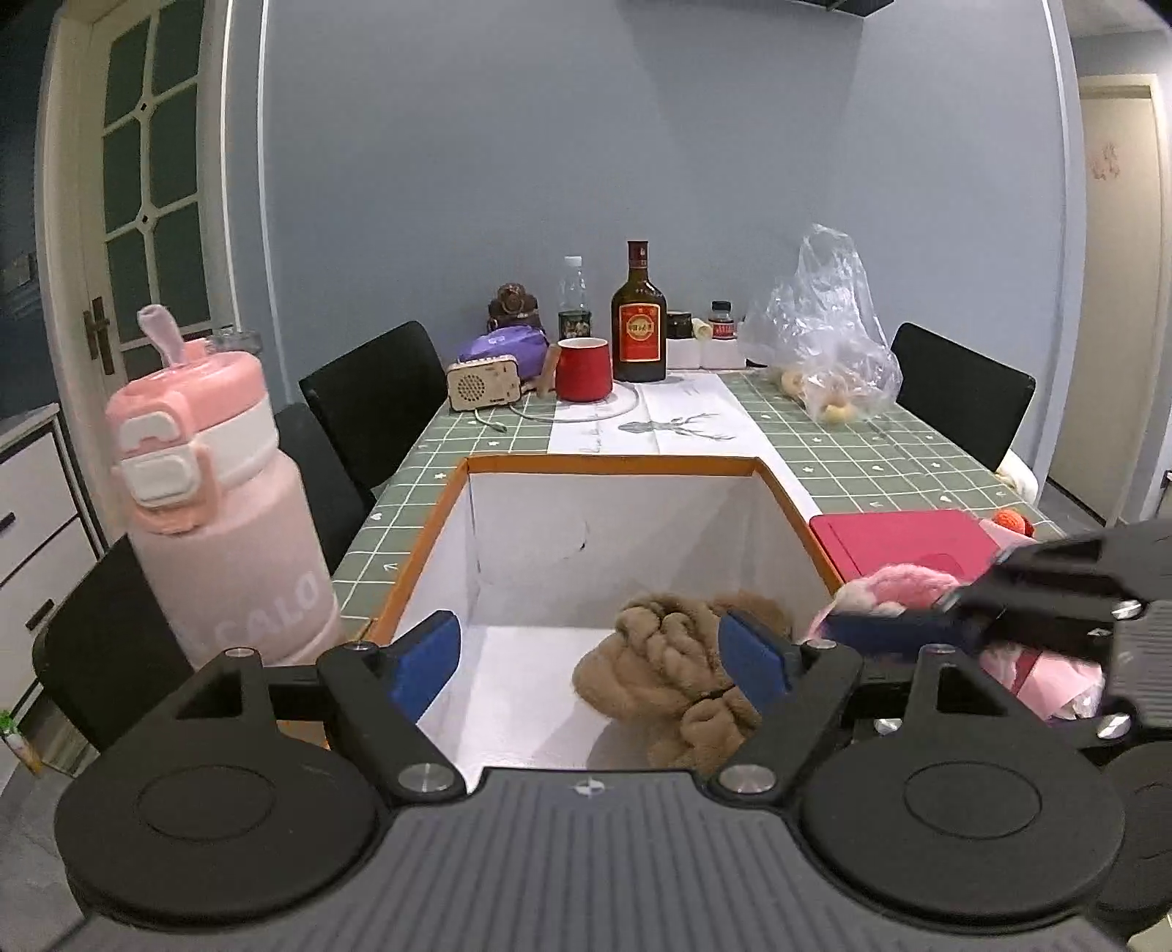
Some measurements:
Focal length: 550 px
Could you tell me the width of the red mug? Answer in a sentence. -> The estimated width of the red mug is 0.085 meters.
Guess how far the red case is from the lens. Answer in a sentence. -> From the viewpoint of this photo, the red case is 0.263 meters away.
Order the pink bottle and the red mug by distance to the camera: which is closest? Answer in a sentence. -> The pink bottle and the red mug differ in depth, and the closer of them is the pink bottle.
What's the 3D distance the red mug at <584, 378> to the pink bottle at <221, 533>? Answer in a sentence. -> The estimated distance from the pink bottle at <221, 533> to the red mug at <584, 378> is 0.709 meters.
